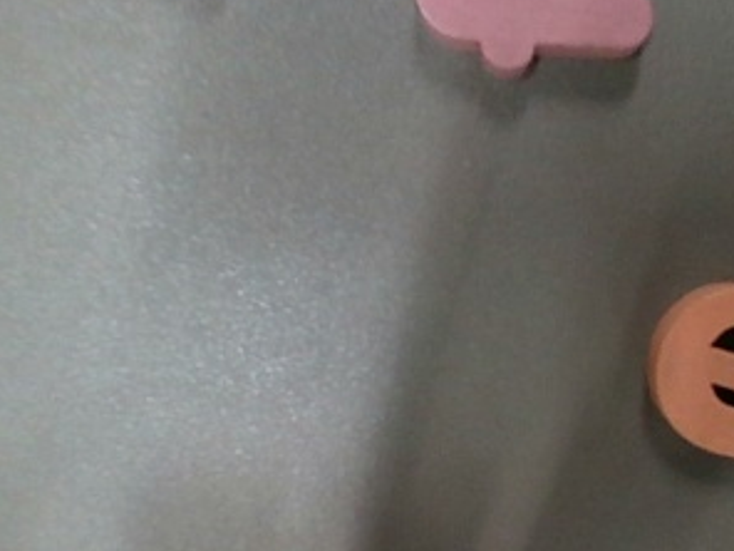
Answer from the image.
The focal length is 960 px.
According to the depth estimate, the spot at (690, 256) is 142 mm from the camera.
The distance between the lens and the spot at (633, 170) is 142 mm.
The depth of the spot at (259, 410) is 148 mm.
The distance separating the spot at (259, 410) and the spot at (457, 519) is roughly 35 mm.
